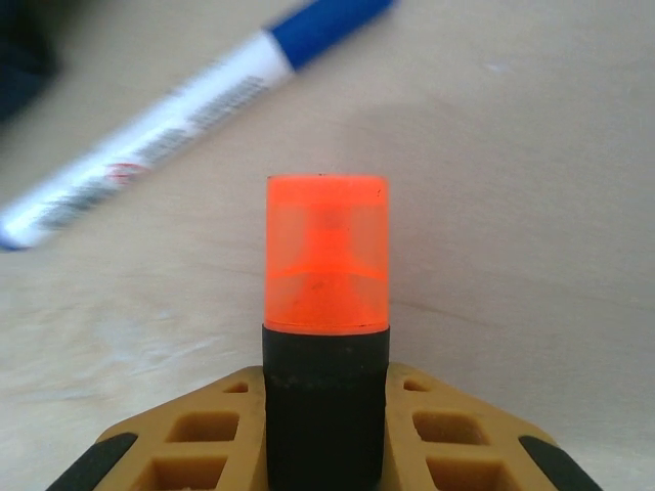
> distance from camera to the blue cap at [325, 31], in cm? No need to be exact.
11 cm
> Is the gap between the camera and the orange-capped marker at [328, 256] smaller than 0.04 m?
Nope
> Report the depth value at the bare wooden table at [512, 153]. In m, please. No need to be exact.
0.11 m
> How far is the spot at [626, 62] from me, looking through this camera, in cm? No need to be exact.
10 cm
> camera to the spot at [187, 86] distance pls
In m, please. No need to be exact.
0.12 m
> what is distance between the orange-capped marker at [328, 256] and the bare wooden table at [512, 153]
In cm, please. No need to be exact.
7 cm
